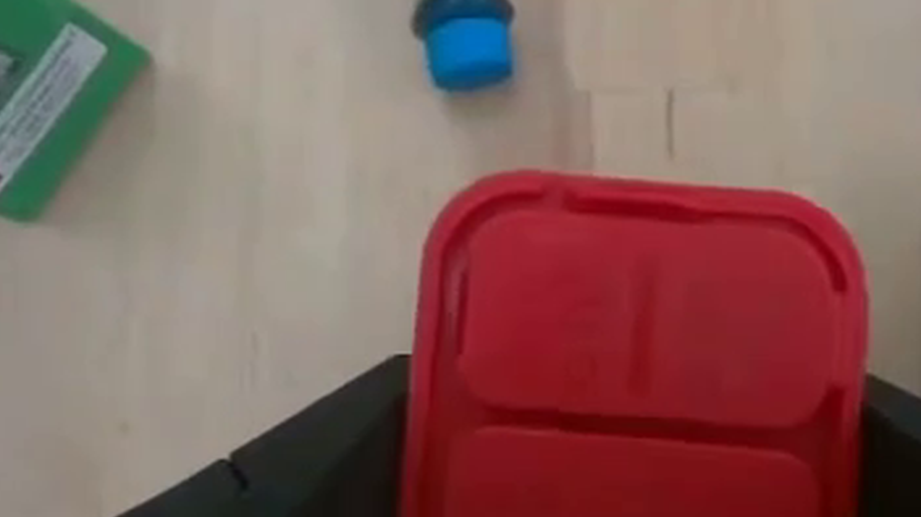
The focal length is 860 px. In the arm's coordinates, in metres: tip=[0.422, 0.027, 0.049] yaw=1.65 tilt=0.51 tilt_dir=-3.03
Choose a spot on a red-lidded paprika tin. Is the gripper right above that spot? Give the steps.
Red-lidded paprika tin: pixel (638, 426)
Going straight down, the gripper lands at: (635, 388)
Error right in the image ~ -0.001 m
Error up in the image ~ -0.004 m
Image right, in the arm's axes = (cos(yaw), sin(yaw)) = (cos(1.65), sin(1.65)) = (-0.079, 0.997)
Image up, in the arm's axes = (-sin(yaw), cos(yaw)) = (-0.997, -0.079)
Move = error right * image right + error up * image up = -0.001 * (-0.079, 0.997) + (-0.004) * (-0.997, -0.079) = (0.004, -0.001) m
New position = tip + move = (0.422, 0.027) + (0.004, -0.001) = (0.426, 0.026) m
Distance to move = sqrt(0.004**2 + (-0.001)**2) = 0.004 m
Lined up (within 0.02 m)? 0.004 < 0.02, so yes
